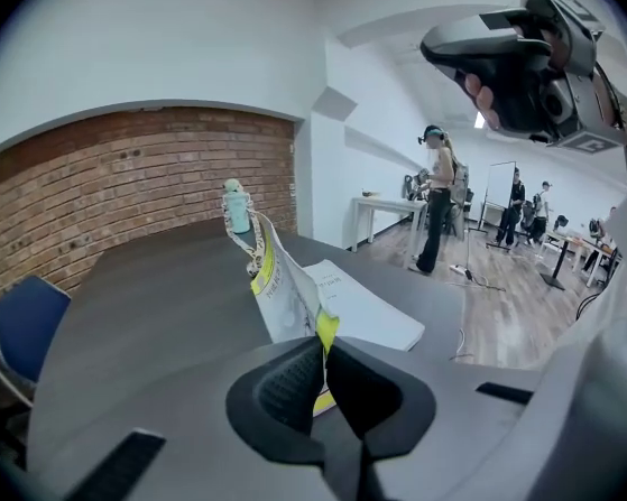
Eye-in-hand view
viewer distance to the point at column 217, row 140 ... 93.1 cm.
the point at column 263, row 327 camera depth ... 26.5 cm.
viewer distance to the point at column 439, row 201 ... 164.3 cm.
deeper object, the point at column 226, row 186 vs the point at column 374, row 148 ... The point at column 374, row 148.
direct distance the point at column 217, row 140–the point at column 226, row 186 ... 58.5 cm.
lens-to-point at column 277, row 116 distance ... 108.5 cm.
